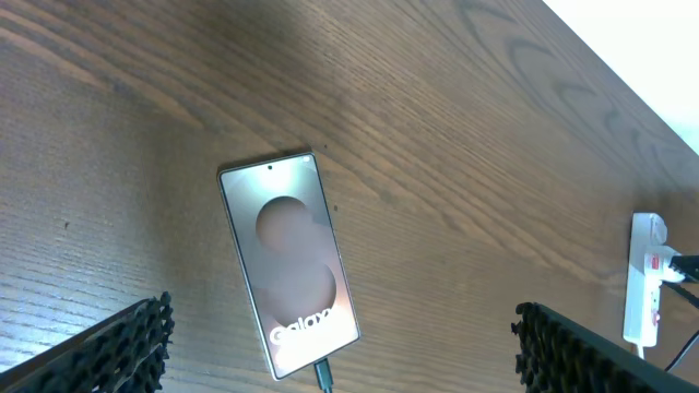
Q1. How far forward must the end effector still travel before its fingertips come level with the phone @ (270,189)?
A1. 17.2 centimetres

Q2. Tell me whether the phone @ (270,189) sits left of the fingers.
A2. yes

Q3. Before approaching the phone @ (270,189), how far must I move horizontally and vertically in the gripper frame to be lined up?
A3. 6.1 centimetres left, 4.0 centimetres down

